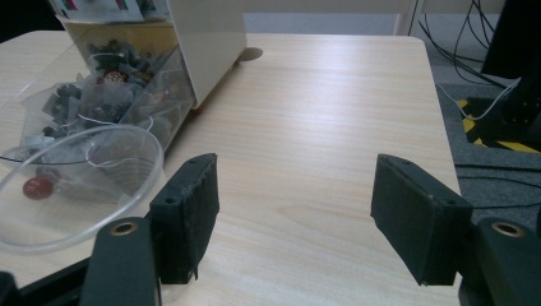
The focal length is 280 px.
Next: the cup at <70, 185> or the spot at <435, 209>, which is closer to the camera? spot at <435, 209>
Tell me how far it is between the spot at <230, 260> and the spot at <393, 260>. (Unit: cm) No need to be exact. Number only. 10
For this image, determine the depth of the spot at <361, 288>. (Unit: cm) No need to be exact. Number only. 16
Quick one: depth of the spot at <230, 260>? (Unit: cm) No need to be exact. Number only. 18
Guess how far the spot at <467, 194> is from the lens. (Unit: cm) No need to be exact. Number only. 99
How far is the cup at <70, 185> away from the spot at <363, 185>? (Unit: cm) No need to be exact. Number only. 22
